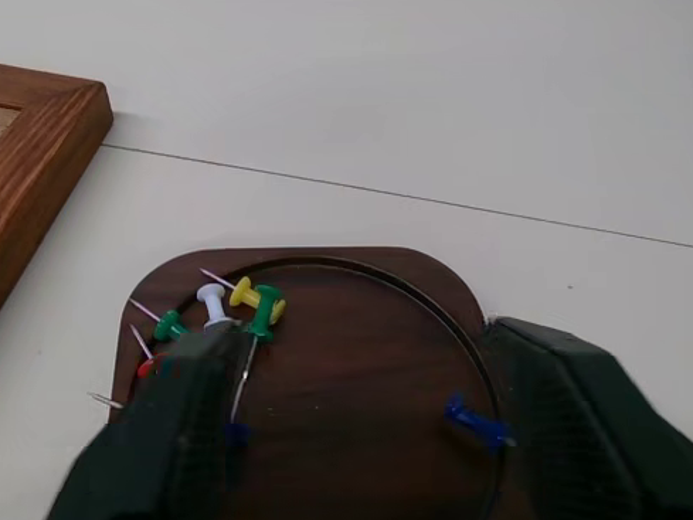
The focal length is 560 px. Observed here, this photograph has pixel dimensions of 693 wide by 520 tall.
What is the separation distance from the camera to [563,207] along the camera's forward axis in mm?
204

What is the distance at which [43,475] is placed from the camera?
0.389ft

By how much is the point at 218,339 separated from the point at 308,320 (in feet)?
0.170

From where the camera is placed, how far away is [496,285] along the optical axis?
0.581 ft

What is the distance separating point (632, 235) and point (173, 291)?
6.18 inches

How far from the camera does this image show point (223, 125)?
0.670 ft

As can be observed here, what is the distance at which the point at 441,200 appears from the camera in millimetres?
197

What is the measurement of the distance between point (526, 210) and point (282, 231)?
0.284ft

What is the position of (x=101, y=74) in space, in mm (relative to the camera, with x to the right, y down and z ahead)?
(-94, -71, 211)

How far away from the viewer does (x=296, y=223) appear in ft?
0.592

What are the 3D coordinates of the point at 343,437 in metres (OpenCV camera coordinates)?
(-0.001, 0.042, 0.130)

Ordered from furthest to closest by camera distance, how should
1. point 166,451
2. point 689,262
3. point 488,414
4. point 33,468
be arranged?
point 689,262, point 488,414, point 33,468, point 166,451

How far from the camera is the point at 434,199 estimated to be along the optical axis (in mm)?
197

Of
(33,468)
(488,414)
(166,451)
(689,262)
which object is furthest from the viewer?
(689,262)

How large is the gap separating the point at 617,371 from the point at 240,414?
8.4 centimetres

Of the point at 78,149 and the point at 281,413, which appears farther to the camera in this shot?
the point at 78,149

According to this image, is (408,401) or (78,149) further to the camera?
(78,149)

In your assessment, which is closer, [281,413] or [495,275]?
[281,413]

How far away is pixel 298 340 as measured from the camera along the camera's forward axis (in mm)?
142

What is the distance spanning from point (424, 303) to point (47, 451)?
0.102 meters

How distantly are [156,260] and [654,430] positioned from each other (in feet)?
0.440

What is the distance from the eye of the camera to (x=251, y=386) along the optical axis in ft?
0.439

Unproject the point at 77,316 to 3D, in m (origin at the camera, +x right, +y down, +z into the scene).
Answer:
(-0.073, 0.015, 0.146)
